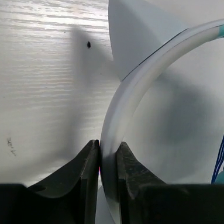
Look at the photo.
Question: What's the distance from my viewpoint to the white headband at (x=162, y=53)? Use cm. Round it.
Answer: Depth: 11 cm.

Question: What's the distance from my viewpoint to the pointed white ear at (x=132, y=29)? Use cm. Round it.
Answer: Depth: 12 cm.

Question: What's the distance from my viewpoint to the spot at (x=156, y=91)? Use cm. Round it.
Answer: Depth: 20 cm.

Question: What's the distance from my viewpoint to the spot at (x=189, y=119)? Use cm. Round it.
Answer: Depth: 22 cm.

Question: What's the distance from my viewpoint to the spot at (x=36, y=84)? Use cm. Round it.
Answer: Depth: 16 cm.

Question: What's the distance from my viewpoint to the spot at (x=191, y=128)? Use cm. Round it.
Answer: Depth: 23 cm.

